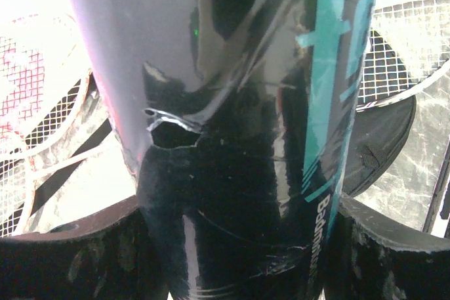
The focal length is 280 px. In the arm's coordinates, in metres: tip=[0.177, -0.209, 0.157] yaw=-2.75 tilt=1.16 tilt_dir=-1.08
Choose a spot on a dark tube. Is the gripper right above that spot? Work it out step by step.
Dark tube: pixel (233, 116)
Where the gripper would land: (249, 177)
Error right in the picture ≈ 0.023 m (measured in the arm's xy plane; from this camera angle, the point appears left of the landing spot)
Error up in the picture ≈ -0.001 m
Picture right, in the arm's axes = (cos(yaw), sin(yaw)) = (cos(-2.75), sin(-2.75)) = (-0.924, -0.382)
Picture up, in the arm's axes = (-sin(yaw), cos(yaw)) = (0.382, -0.924)
Move = error right * picture right + error up * picture up = 0.023 * (-0.924, -0.382) + (-0.001) * (0.382, -0.924) = (-0.022, -0.008) m
Target = tip + move = (0.177, -0.209) + (-0.022, -0.008) = (0.155, -0.217) m
Length of the move = sqrt((-0.022)^2 + (-0.008)^2) = 0.023 m
Lined up (within 0.02 m)? 0.023 >= 0.02, so no
